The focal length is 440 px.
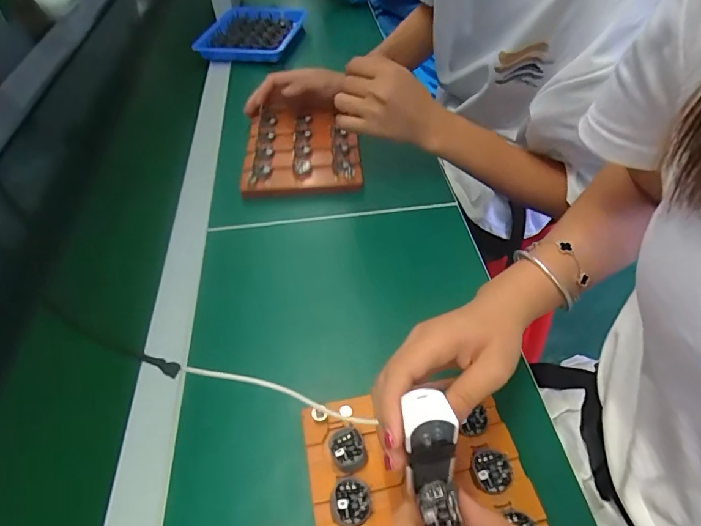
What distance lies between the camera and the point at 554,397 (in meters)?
0.392

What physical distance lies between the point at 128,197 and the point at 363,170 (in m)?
1.507

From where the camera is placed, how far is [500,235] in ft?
2.301

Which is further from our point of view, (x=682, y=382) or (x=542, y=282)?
(x=542, y=282)

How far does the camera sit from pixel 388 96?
46.0 centimetres

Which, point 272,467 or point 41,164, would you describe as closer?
point 272,467

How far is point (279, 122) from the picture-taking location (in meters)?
0.644

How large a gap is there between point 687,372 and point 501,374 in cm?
9.4

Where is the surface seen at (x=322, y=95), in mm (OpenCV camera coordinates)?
(-39, -233, 614)

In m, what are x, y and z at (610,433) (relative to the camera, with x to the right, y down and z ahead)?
(0.171, 0.112, 0.291)

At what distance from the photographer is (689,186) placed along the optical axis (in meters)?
0.193

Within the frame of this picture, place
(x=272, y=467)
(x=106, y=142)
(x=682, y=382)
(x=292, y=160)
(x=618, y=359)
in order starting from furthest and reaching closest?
(x=106, y=142) → (x=292, y=160) → (x=272, y=467) → (x=618, y=359) → (x=682, y=382)

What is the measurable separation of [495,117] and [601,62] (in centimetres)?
21.4

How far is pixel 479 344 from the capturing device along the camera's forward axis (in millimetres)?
275

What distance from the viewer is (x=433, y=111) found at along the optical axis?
0.461 meters

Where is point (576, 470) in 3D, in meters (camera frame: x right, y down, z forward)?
(0.168, 0.154, 0.329)

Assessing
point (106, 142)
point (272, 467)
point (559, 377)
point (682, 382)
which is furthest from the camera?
point (106, 142)

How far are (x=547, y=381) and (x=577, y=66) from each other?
288 mm

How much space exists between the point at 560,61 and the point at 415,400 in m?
0.408

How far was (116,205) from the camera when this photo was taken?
1.721 meters

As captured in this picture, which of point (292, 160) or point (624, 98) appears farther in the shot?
point (292, 160)

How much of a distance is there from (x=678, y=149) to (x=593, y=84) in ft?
0.761

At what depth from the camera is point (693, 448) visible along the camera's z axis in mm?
219
